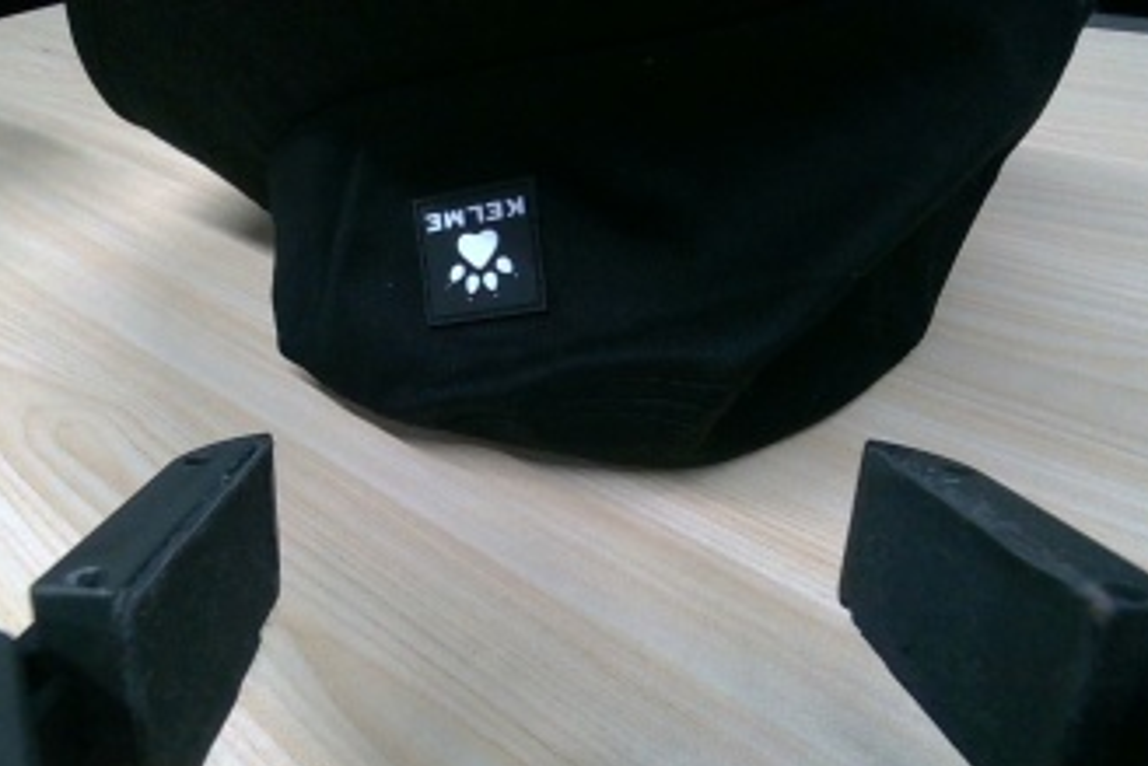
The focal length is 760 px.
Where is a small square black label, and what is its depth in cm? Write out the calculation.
Location: (477, 222)
Edge pixels: (473, 190), (489, 315)
Span in pixels = √((489 - 473)² + (315 - 190)²) = 126 px
Real span ≈ 3.0 cm
Distance = focal length · real span / span in pixels = 760 · 3.0 / 126 = 18.1 cm
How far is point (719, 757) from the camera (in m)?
0.135
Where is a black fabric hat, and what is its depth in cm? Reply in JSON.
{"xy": [624, 204], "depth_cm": 17.1}
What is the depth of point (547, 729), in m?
0.141
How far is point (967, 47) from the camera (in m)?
0.156
